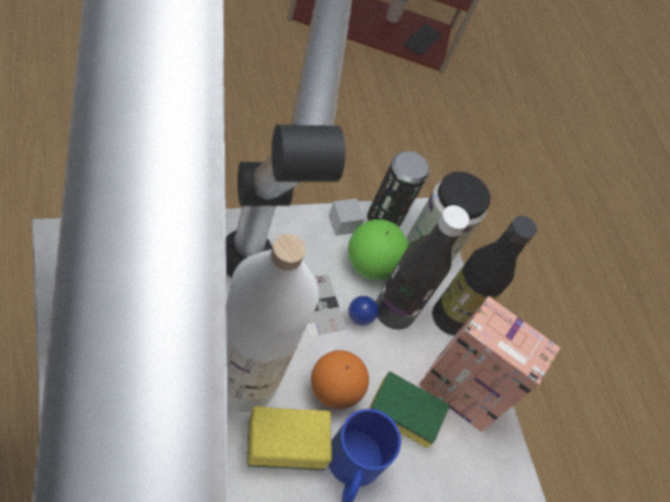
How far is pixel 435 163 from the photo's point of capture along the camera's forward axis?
7.814ft

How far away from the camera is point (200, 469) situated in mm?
309

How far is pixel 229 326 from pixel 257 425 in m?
0.161

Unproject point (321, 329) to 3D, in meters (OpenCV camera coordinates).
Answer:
(-0.018, 0.103, 1.005)

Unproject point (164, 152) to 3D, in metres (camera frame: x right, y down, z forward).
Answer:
(-0.082, -0.048, 0.364)

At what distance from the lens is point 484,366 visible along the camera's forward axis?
2.899ft

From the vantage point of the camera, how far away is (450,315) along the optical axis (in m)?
1.013

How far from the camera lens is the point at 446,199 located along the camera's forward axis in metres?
0.978

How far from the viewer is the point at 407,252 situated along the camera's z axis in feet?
3.038

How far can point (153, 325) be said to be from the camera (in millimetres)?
323

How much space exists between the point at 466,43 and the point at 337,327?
1958 mm

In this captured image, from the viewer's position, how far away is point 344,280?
3.459ft

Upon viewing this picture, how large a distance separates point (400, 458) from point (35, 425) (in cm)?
107.0

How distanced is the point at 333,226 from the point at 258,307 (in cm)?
38.7

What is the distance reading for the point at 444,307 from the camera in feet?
3.337

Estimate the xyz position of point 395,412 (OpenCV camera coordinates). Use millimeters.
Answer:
(74, 199, 939)

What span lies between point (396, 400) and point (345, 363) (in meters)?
0.089
